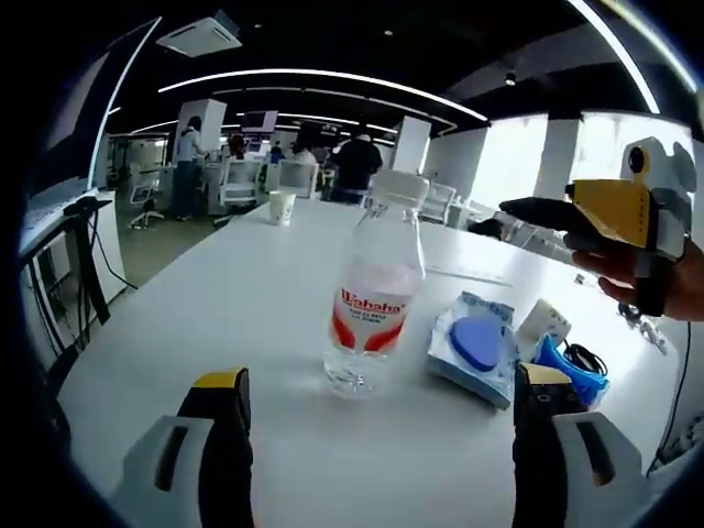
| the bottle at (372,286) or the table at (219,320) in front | the bottle |
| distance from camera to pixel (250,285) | 0.30 m |
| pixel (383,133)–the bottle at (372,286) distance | 6.37 m |
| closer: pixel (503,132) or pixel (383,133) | pixel (503,132) |
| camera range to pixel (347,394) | 0.18 m |
